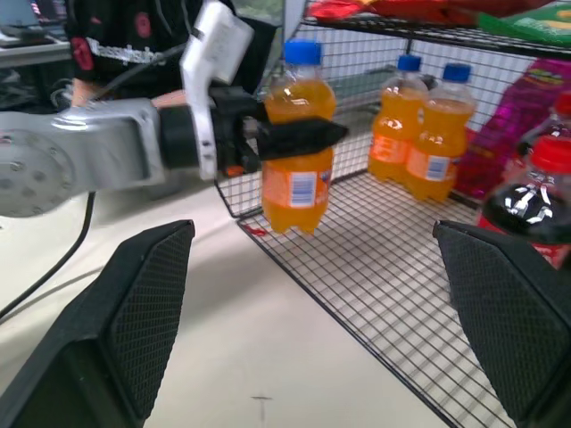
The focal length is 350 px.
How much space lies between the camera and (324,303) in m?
0.310

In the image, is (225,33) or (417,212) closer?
(225,33)

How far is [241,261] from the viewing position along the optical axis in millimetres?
353

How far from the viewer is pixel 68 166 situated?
214mm

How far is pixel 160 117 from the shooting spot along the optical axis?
0.243m

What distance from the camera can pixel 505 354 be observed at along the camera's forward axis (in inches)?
2.82

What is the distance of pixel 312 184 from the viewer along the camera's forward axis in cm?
29.5

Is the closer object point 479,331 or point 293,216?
point 479,331

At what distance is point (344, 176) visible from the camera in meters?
0.492

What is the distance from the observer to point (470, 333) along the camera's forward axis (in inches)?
3.33

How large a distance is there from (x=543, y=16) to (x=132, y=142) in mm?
264

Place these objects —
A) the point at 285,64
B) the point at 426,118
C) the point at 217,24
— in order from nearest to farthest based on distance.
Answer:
the point at 217,24 < the point at 285,64 < the point at 426,118

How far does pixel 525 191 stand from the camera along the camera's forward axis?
0.777 feet

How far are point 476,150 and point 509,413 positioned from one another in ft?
1.454

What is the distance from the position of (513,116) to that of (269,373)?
0.416 metres

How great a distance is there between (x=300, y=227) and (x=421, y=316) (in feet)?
0.425

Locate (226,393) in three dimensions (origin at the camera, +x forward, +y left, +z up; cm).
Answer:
(24.3, 3.8, -12.6)

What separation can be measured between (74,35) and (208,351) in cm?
86.4

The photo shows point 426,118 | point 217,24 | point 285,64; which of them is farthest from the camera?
point 426,118

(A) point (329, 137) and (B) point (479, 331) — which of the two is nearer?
(B) point (479, 331)

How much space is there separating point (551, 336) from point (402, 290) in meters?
0.277

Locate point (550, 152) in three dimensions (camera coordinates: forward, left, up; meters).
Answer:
(0.221, -0.171, 0.038)

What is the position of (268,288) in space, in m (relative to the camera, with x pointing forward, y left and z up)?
(0.324, 0.011, -0.070)
